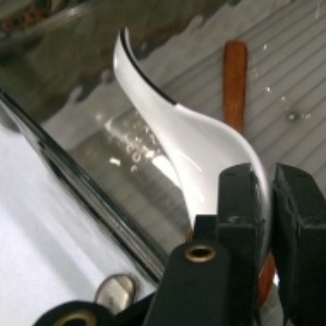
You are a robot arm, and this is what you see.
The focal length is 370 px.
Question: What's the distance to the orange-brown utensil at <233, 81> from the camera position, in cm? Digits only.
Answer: 23

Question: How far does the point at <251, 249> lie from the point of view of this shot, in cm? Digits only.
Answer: 7

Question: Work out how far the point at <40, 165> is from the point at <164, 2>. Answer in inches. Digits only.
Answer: 5

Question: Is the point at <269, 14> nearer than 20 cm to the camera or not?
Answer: No

